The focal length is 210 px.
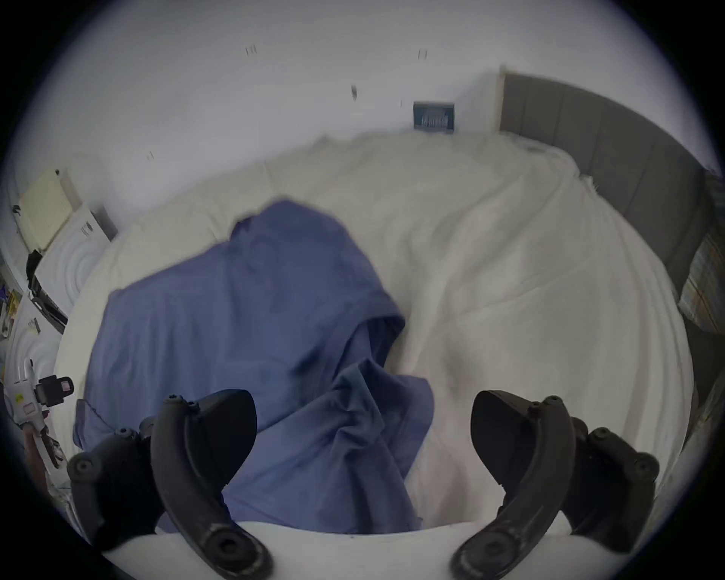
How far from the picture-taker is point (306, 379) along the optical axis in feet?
0.598

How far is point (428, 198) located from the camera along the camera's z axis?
29.2 centimetres

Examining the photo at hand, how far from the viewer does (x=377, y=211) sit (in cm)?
28.5

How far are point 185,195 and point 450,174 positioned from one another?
933 mm

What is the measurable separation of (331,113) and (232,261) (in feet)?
2.443

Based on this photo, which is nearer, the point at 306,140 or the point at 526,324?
the point at 526,324

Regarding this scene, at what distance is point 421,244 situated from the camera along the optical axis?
232mm

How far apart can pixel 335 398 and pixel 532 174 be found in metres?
0.553

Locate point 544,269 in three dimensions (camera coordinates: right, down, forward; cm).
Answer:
(21.8, -2.5, 19.6)

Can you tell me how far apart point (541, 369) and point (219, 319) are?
32.7 cm

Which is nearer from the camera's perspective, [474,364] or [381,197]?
[474,364]

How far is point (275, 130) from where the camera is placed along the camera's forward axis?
25.47 inches

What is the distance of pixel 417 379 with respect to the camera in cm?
15.1

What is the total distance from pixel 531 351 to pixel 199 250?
0.491m

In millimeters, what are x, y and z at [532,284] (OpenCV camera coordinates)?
(188, -7, 190)

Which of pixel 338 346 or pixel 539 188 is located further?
pixel 539 188

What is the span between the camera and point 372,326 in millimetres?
170

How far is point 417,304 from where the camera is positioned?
0.188 m

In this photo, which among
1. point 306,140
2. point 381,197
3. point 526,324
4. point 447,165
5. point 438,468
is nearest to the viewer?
point 438,468

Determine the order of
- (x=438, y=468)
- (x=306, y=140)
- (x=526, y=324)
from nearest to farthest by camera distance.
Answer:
(x=438, y=468) → (x=526, y=324) → (x=306, y=140)

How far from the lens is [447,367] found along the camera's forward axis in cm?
15.8

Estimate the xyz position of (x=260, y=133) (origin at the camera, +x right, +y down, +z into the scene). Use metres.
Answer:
(-0.408, -0.624, 0.645)

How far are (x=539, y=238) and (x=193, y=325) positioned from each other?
0.458m
